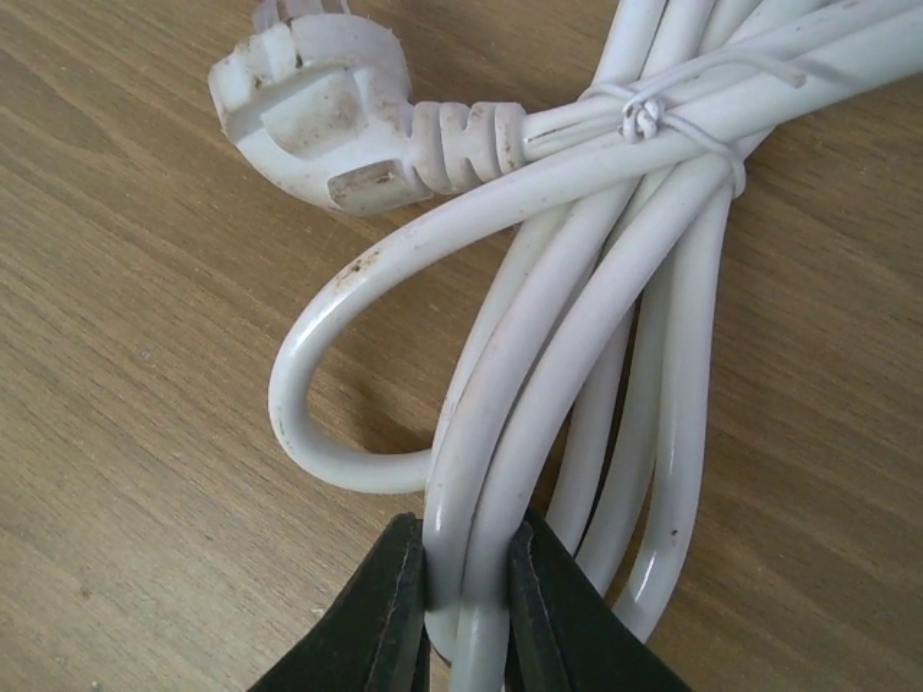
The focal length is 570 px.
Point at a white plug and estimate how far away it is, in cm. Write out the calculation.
Position in the image: (312, 92)
Opposite edges: (314, 205), (403, 58)
Span in the image = √((403 − 314)² + (205 − 58)²) = 172 px
Real span ≈ 2.8 cm
Distance = focal length × real span / span in the image = 570 × 2.8 / 172 = 9.3 cm
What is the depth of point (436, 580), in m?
0.079
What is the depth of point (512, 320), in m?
0.080
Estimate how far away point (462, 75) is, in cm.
11.5
